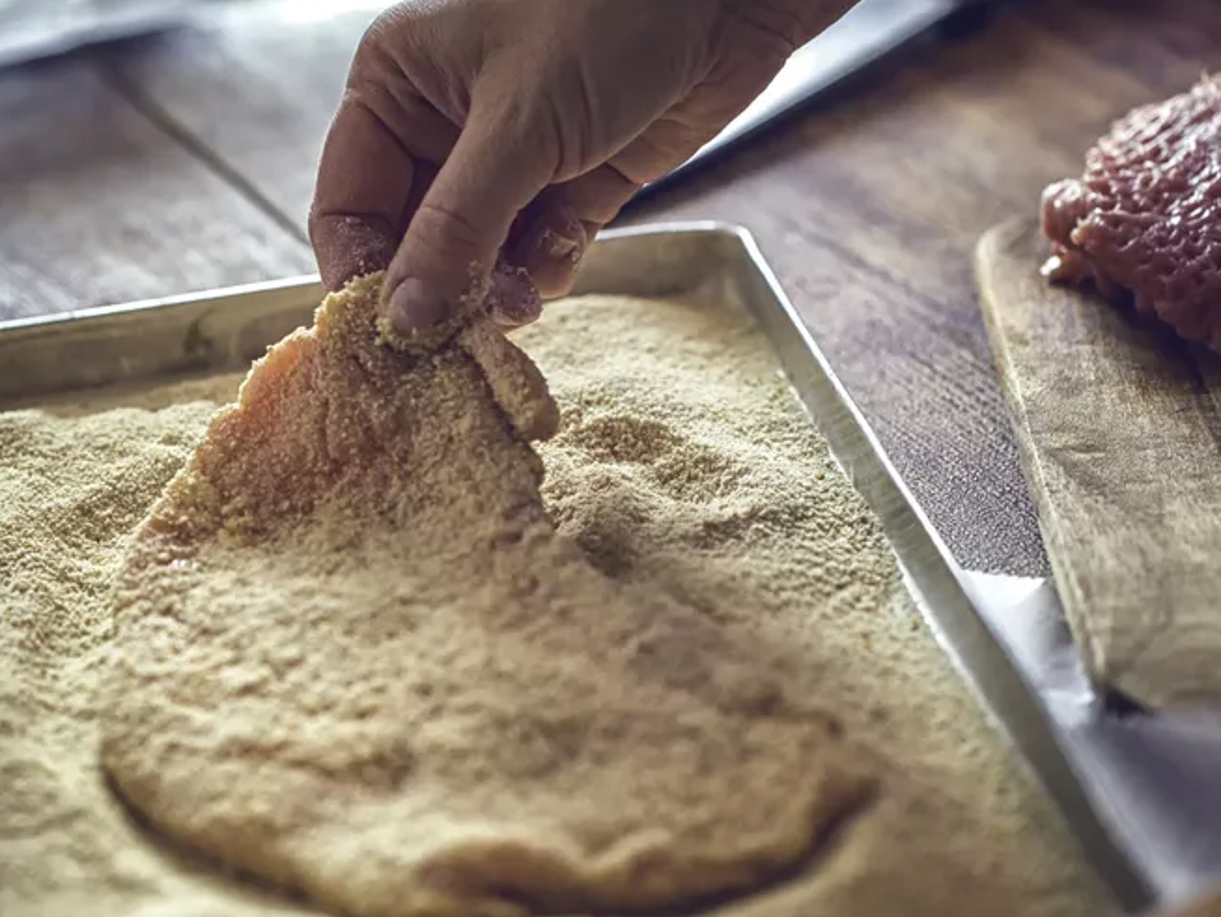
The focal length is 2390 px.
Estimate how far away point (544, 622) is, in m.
0.61
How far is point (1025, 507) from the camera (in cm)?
69.9
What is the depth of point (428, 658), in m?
0.60
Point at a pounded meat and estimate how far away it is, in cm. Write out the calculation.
Position in the image: (439, 663)
Endpoints: (159, 501), (798, 871)
Span in the image = sqrt((798 - 159)^2 + (871 - 501)^2) = 738 px
True span ≈ 18.5 cm
Distance from the camera = focal length * true span / span in the image = 2390 * 18.5 / 738 = 59.9 cm
